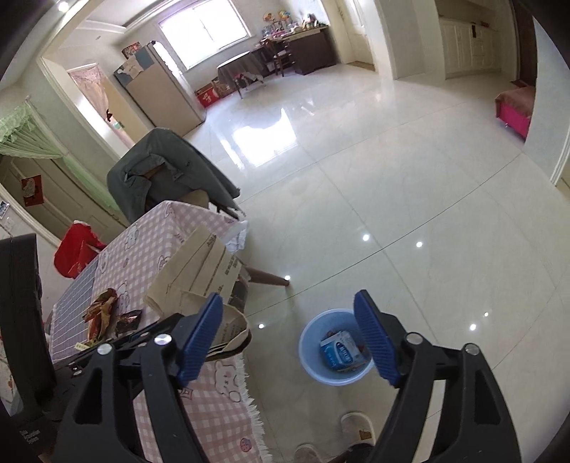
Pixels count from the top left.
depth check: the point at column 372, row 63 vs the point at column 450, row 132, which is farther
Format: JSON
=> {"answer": "point at column 372, row 63"}
